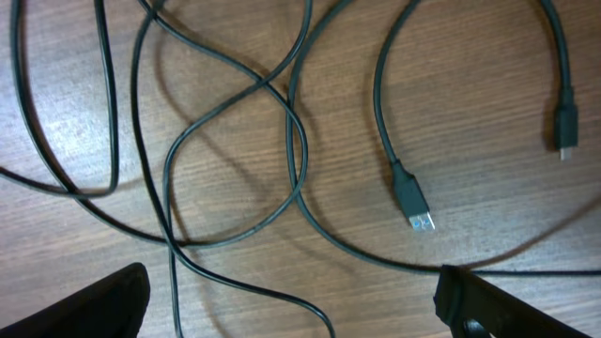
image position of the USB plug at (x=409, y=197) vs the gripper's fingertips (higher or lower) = higher
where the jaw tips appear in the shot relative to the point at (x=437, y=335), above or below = above
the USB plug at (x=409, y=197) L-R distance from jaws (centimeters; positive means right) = 6.6
